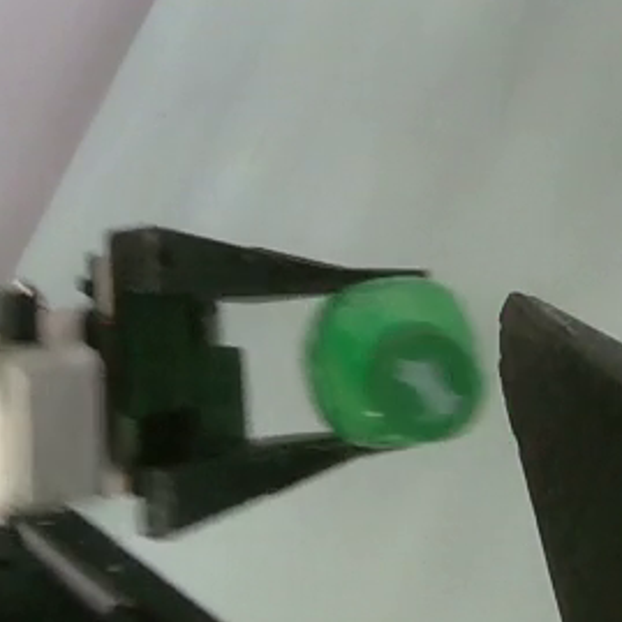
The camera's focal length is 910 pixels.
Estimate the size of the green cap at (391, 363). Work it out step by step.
Real size ≈ 5.5 cm
Opposite edges: (374, 283), (409, 444)
Size in the image = √((409 - 374)² + (444 - 283)²) = 165 px
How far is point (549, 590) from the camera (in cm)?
43.4
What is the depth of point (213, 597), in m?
0.562
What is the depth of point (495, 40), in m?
0.600
